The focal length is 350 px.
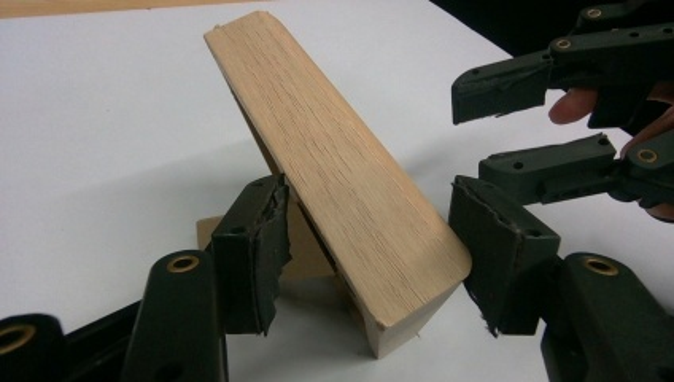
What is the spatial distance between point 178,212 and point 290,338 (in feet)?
0.32

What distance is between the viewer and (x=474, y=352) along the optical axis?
195mm

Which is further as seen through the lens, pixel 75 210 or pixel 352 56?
pixel 352 56

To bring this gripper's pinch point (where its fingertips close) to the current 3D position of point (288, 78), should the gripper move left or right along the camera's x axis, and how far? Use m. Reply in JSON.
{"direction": "left", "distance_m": 0.024}

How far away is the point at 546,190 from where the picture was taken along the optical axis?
11.6 cm

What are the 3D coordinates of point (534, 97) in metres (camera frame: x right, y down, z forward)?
(0.086, -0.040, 0.149)

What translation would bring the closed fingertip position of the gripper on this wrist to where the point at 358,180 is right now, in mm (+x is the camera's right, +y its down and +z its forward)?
(-5, -5, -25)

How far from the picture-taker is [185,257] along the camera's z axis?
6.9cm

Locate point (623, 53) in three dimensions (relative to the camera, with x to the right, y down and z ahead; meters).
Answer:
(0.111, -0.053, 0.133)

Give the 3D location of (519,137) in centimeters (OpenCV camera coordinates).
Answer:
(18.6, -5.5, 35.2)

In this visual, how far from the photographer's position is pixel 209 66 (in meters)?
0.30

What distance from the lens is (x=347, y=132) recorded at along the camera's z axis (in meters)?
0.10

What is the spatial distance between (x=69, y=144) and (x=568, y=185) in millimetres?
267

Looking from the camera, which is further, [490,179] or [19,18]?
[19,18]

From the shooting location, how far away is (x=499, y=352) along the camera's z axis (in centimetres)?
19.8

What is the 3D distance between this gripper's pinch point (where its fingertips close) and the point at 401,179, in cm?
2.3

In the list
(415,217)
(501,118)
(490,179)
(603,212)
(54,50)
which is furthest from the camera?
(501,118)

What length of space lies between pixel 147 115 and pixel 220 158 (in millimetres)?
65

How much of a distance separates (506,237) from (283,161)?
2.16 inches

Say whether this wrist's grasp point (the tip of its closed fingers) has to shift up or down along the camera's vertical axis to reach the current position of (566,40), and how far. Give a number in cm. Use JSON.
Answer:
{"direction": "up", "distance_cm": 6.4}

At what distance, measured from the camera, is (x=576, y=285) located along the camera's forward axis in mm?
59

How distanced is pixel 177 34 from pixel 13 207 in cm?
20.8

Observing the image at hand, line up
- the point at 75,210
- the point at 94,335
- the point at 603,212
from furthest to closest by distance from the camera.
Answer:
1. the point at 603,212
2. the point at 75,210
3. the point at 94,335

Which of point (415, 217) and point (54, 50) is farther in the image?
point (54, 50)

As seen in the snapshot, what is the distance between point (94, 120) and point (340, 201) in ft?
0.75

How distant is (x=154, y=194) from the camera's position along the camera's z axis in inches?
8.18

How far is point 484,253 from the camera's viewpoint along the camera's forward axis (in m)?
0.08
